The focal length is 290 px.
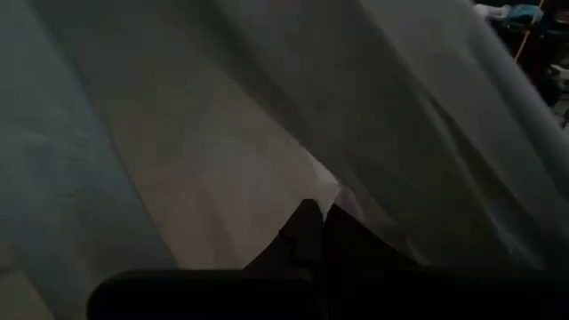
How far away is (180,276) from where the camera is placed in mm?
36

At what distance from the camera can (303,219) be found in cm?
8.5

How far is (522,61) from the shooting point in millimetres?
2067

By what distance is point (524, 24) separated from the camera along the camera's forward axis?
1914 millimetres

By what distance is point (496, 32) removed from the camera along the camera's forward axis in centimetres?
213.5

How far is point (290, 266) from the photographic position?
60 mm
